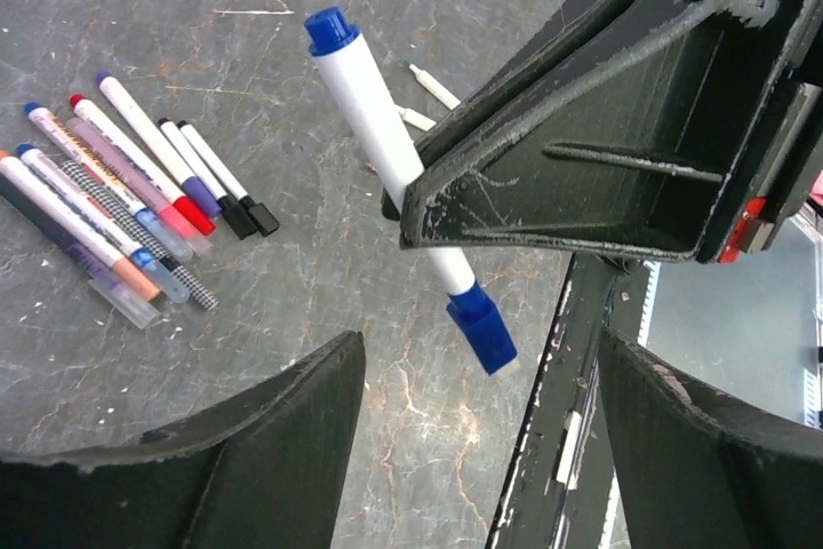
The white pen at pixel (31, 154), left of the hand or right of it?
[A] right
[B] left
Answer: [B] left
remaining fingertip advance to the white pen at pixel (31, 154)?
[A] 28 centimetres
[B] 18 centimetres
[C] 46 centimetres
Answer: [B] 18 centimetres
